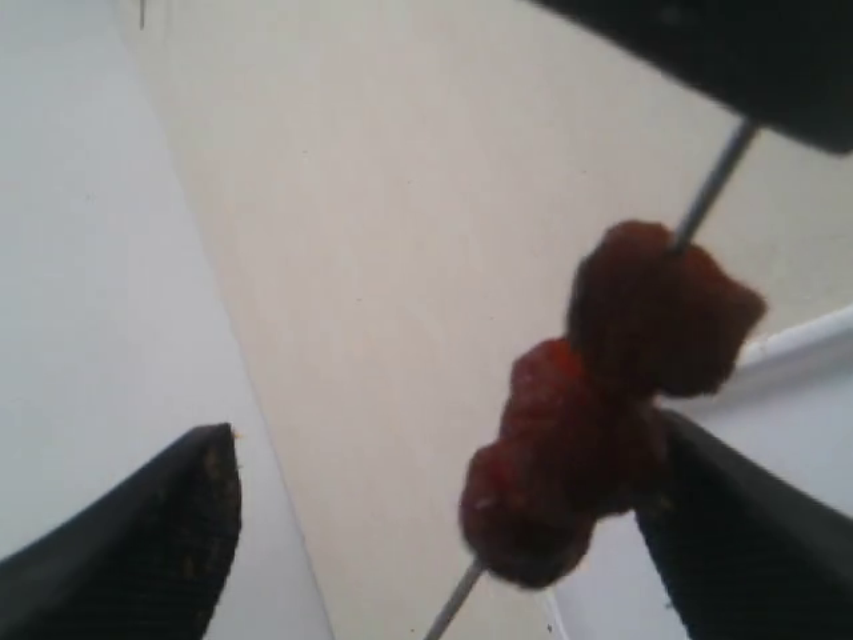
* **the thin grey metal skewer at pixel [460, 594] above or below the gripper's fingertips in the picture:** below
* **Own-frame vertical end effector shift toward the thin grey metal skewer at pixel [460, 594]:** down
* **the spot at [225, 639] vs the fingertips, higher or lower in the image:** lower
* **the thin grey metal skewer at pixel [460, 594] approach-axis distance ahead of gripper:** 16.6cm
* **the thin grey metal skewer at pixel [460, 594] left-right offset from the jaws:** right: 1.7cm
